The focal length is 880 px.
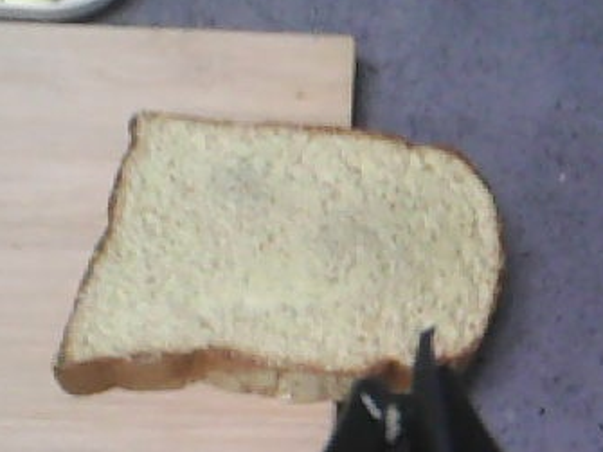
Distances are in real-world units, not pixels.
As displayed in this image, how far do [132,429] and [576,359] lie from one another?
0.515ft

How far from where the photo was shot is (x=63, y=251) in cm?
33.8

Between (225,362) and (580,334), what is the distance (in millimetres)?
133

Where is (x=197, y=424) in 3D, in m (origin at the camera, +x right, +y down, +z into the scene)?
(-0.033, 0.064, 0.294)

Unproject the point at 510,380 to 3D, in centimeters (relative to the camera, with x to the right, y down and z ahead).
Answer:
(7.5, 5.6, 31.5)

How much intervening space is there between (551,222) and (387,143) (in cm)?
7.8

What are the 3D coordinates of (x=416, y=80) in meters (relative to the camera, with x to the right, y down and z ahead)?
(0.054, -0.069, 0.413)

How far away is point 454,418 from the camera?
9.8 cm

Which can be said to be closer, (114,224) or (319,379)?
(319,379)

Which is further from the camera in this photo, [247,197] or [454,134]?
[454,134]

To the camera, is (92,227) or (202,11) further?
(202,11)

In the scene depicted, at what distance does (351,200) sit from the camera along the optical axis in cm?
32.8

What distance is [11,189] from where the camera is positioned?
1.165ft

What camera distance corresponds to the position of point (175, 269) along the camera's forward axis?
1.025ft

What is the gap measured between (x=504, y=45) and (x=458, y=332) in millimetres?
190

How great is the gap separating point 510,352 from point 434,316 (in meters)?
0.044

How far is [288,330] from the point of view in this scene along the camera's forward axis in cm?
29.5

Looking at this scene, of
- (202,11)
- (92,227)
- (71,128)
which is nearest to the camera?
(92,227)

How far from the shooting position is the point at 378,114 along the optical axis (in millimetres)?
399

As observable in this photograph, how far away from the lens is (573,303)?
334 millimetres

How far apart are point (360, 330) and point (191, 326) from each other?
0.055 m

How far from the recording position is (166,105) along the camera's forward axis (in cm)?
38.4

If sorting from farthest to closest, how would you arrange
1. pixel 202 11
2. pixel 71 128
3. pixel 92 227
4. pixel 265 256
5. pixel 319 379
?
pixel 202 11 > pixel 71 128 > pixel 92 227 > pixel 265 256 > pixel 319 379
